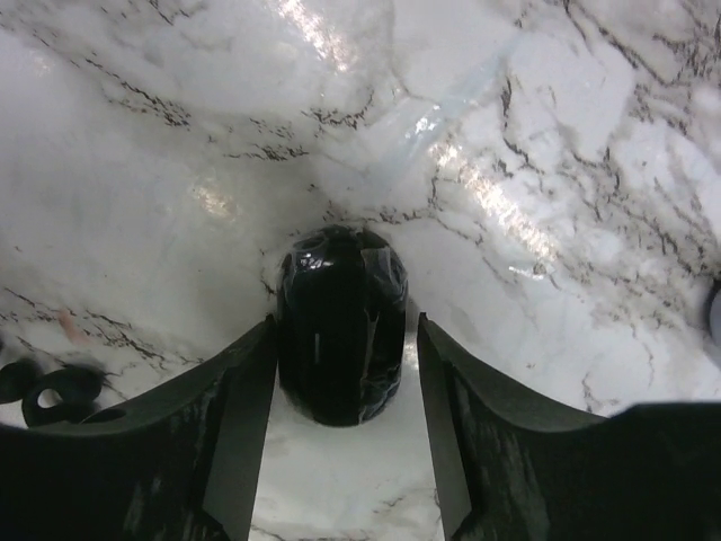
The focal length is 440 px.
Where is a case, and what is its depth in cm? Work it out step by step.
Pixel: (341, 366)
Endpoints: (334, 426), (346, 226)
Size in pixels = sqrt((346 - 334)^2 + (426 - 226)^2) = 200 px
Physical size ≈ 6.2 cm
Depth = focal length * physical size / size in pixels = 440 * 6.2 / 200 = 13.6 cm
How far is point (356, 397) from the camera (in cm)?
13.4
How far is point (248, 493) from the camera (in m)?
0.112
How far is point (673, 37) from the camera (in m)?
0.129
